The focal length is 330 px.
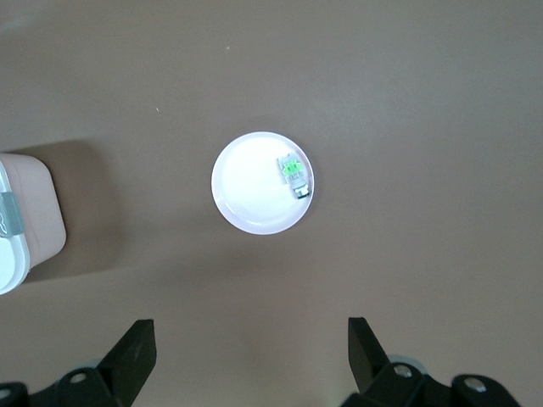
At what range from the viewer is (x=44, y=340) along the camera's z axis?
2.202 ft

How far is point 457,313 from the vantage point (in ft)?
2.046

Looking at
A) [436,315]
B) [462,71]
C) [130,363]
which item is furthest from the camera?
[436,315]

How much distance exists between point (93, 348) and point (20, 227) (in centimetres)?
32.0

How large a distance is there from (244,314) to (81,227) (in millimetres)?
360

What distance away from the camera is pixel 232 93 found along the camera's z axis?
0.582 meters

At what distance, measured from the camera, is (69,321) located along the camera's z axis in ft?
2.172

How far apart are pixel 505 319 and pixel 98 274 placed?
2.600ft

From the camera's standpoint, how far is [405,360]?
642 mm

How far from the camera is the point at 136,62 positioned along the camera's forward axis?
582 millimetres

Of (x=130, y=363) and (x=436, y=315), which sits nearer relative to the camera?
(x=130, y=363)

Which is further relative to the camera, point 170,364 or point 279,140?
point 170,364

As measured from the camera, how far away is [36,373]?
68.3 centimetres

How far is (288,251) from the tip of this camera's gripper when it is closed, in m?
0.459

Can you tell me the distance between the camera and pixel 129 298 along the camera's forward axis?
0.649 m

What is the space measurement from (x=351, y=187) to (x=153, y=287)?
427mm

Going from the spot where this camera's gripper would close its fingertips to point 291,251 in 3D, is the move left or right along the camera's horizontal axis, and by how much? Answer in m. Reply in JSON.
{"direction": "right", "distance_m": 0.045}

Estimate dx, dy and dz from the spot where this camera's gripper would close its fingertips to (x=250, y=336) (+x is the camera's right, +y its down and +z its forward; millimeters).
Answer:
(-34, 201, 485)

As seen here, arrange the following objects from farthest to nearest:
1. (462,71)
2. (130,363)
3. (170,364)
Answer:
1. (170,364)
2. (462,71)
3. (130,363)

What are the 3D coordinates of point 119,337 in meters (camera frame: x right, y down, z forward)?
(-0.313, 0.271, 0.662)

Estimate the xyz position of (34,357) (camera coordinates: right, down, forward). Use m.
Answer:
(-0.498, 0.318, 0.678)

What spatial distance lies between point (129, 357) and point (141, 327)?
1.8cm

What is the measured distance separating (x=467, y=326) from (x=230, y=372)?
18.67 inches

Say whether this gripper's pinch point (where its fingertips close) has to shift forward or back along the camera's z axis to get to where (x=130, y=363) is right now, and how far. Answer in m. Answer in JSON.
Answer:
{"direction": "back", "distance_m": 0.041}

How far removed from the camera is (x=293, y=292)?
63.2 cm

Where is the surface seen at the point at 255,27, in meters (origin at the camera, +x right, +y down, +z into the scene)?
(-0.030, -0.307, 0.564)

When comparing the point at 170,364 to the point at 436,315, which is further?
the point at 170,364
